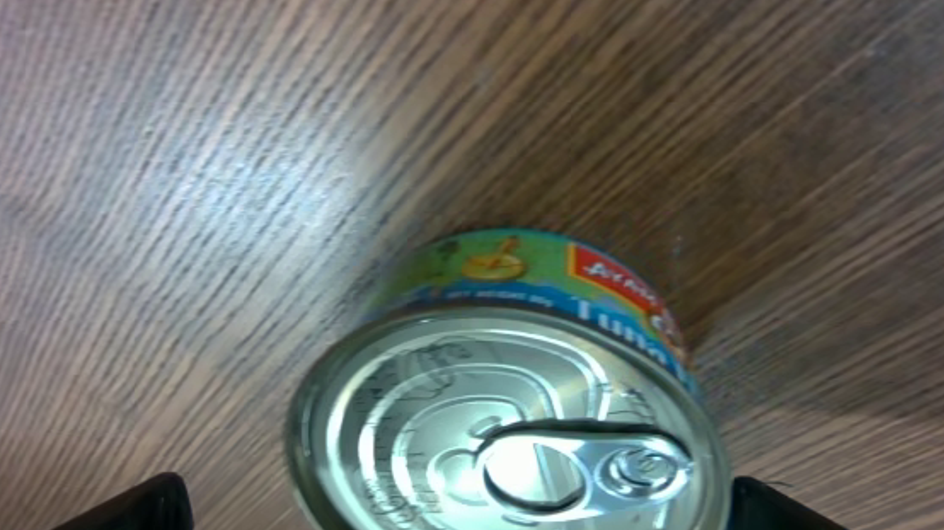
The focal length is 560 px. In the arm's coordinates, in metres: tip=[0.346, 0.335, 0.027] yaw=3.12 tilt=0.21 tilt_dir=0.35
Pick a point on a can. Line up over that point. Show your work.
Can: at (508, 460)
Going straight down, the gripper lands at: (460, 481)
Gap right in the image ≈ 0.008 m
Gap up in the image ≈ 0.006 m
Image right, in the arm's axes = (cos(yaw), sin(yaw)) = (cos(3.12), sin(3.12)) = (-1.000, 0.022)
Image up, in the arm's axes = (-sin(yaw), cos(yaw)) = (-0.022, -1.000)
Move = gap right · image right + gap up · image up = 0.008 · (-1.000, 0.022) + 0.006 · (-0.022, -1.000) = (-0.008, -0.006) m
Target = tip + move = (0.346, 0.335) + (-0.008, -0.006) = (0.338, 0.329) m
Length of the move = √((-0.008)² + (-0.006)²) = 0.010 m
Lined up already (within 0.02 m)? 0.010 < 0.02, so yes
